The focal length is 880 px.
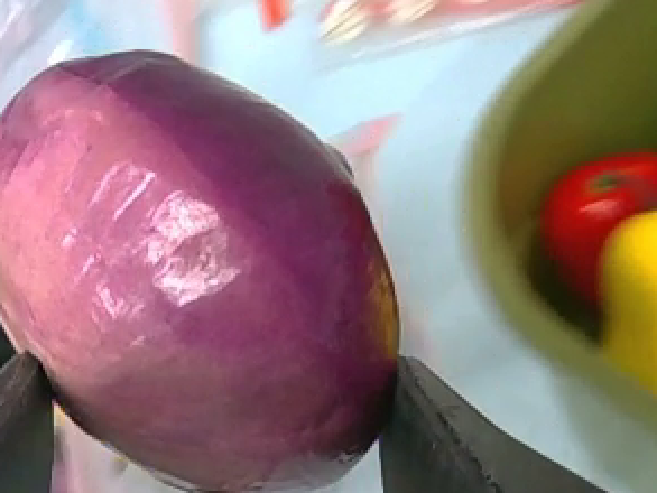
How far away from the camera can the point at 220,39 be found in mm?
641

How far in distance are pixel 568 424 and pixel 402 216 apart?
15.5 centimetres

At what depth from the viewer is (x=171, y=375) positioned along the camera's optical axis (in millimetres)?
132

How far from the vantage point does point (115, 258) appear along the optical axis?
13.2cm

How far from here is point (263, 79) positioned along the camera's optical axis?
0.60 meters

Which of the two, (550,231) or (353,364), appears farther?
(550,231)

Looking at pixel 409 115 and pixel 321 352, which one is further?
pixel 409 115

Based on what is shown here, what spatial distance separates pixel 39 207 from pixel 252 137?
0.117 ft

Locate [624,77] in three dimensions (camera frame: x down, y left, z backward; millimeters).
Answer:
(-61, -103, -330)

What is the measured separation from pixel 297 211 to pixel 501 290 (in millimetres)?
140

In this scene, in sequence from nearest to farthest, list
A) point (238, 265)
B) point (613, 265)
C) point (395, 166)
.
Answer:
point (238, 265) → point (613, 265) → point (395, 166)

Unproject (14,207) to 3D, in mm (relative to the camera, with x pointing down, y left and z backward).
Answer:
(-8, 51, -138)

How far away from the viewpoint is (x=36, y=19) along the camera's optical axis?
0.73 metres

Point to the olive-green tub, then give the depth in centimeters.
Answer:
[546,153], 31.6 centimeters

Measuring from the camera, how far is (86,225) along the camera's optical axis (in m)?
0.13

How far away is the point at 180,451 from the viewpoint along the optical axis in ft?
0.45

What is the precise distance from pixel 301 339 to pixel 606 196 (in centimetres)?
20.4

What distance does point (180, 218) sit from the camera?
0.430 feet

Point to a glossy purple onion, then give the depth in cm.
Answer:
[187,276], 13.0 cm
